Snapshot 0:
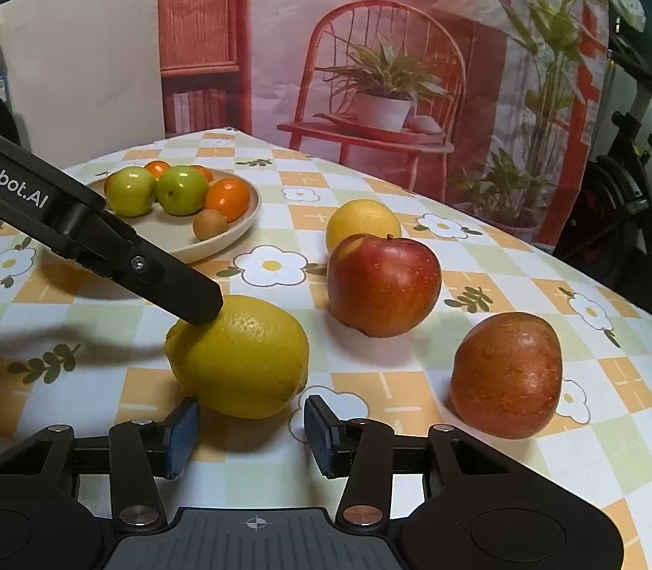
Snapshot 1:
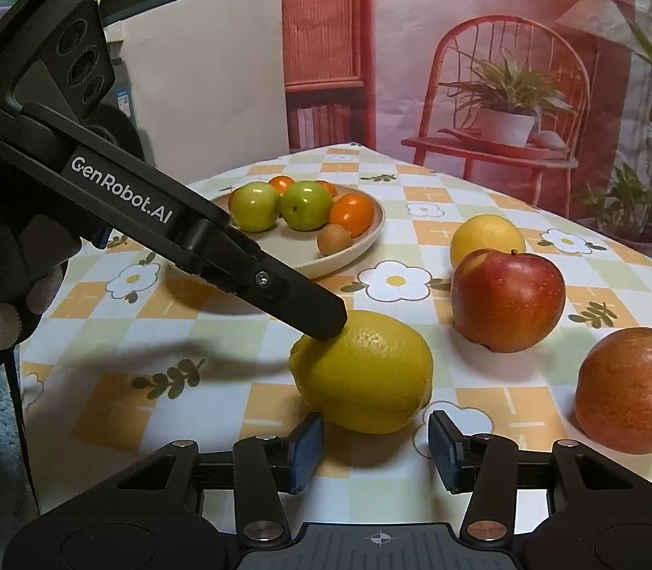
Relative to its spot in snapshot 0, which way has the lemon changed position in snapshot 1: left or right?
right
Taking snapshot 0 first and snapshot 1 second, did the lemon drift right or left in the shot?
right
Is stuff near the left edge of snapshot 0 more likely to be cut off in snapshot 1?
no
